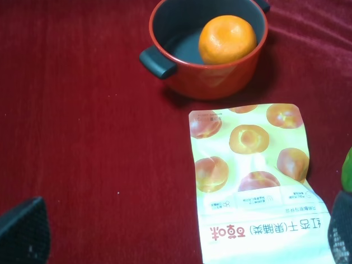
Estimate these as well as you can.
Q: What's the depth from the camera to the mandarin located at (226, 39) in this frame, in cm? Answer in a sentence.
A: Measured from the camera, the mandarin located at (226, 39) is 42.2 cm away.
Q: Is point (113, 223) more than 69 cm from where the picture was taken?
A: no
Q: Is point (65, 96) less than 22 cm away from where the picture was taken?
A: no
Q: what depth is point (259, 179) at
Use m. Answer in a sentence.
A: The estimated depth of point (259, 179) from the camera is 0.362 m.
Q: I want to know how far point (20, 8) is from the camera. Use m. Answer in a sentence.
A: Relative to the camera, point (20, 8) sits at a depth of 0.549 m.
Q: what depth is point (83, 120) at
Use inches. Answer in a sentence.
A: The distance from the camera to point (83, 120) is 17.0 in.
